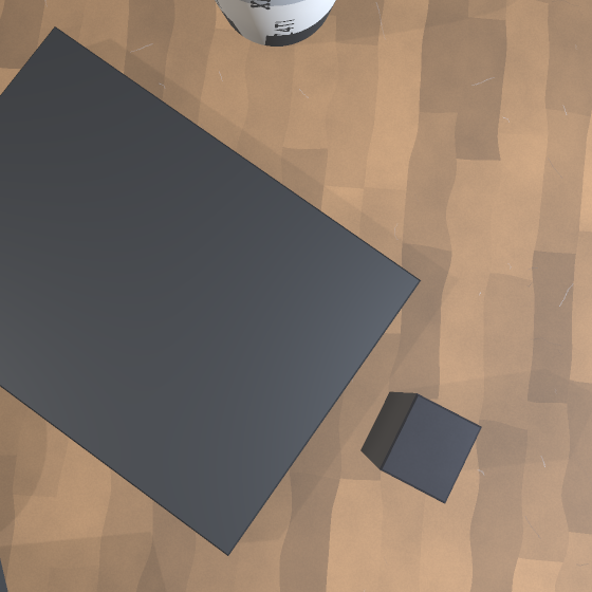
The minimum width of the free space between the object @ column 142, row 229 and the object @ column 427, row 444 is 2.0 centimeters.
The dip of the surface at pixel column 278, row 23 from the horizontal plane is 81 deg.
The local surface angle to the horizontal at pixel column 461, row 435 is 0 deg.
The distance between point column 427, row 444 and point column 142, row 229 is 16.2 centimeters.
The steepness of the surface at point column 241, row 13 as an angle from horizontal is 81 deg.
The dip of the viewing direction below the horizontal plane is 83 deg.
